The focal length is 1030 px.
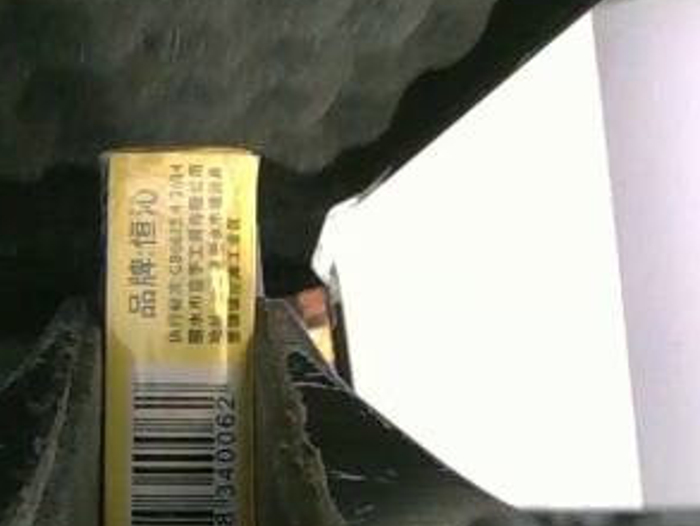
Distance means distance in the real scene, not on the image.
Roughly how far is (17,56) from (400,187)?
262 millimetres

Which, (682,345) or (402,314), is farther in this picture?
(682,345)

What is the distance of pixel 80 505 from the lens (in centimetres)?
7.6

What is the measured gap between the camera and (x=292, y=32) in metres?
0.221

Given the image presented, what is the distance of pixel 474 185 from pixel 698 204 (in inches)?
9.35

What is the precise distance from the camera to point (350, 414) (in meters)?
0.099

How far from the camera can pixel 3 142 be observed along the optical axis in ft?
0.630

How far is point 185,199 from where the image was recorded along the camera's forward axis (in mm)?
130

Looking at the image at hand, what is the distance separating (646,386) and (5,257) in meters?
0.538

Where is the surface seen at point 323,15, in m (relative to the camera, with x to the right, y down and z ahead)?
(-0.006, -0.054, 0.222)

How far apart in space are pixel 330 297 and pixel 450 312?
0.511 feet

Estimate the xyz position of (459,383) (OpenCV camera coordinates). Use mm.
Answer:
(44, 50, 448)

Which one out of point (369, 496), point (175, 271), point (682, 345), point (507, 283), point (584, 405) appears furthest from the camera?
point (682, 345)

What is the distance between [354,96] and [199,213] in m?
0.147

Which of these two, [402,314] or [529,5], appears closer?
[529,5]

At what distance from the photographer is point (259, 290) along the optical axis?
0.134 meters

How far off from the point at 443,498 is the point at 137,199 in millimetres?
65

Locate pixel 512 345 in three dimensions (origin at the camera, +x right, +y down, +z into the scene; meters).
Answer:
(0.073, 0.037, 0.497)

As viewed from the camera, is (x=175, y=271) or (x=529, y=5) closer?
(x=175, y=271)

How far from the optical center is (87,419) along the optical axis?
0.096m

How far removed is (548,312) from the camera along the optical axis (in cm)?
53.3

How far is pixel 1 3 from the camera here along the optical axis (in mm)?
155

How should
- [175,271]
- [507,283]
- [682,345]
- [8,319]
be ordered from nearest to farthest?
1. [175,271]
2. [8,319]
3. [507,283]
4. [682,345]
